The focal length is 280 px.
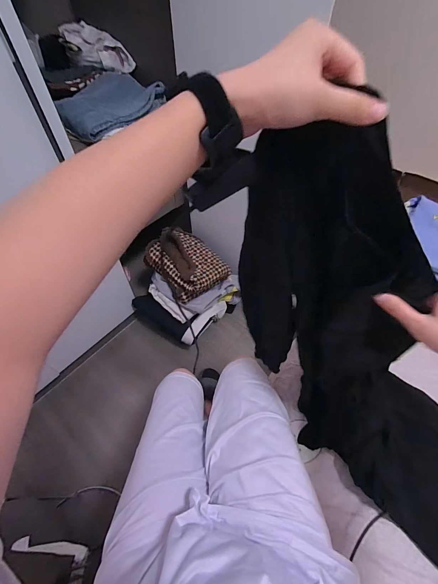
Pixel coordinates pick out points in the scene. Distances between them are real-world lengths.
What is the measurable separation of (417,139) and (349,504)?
5.527ft

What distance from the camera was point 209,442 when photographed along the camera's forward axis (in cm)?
56.3

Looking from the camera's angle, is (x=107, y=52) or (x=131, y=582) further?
(x=107, y=52)

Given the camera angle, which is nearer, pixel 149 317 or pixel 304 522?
pixel 304 522

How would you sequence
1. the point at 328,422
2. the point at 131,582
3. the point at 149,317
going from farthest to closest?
the point at 149,317 → the point at 328,422 → the point at 131,582

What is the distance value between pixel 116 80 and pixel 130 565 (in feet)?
4.291

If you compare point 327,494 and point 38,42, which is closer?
point 327,494

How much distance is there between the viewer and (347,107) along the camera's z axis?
218mm

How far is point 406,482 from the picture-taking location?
52.8 centimetres

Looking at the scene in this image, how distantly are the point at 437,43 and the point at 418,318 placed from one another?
1.625 m

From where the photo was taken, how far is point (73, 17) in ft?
3.228

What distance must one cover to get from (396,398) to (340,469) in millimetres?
190

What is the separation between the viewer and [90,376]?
1132mm

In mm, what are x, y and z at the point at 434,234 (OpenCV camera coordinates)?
(615, -163, 786)

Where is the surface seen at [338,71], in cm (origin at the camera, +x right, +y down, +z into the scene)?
(9.8, -18.2, 22.7)

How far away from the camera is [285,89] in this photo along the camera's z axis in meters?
0.203

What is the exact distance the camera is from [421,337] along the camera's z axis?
1.034 ft

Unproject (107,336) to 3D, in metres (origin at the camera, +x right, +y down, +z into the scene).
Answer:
(-0.491, 0.197, 1.216)

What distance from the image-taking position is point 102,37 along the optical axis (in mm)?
935

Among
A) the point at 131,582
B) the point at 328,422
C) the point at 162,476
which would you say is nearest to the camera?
the point at 131,582

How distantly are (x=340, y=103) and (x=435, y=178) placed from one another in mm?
1695

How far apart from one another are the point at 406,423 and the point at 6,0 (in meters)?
1.092

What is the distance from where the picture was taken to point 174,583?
12.96 inches
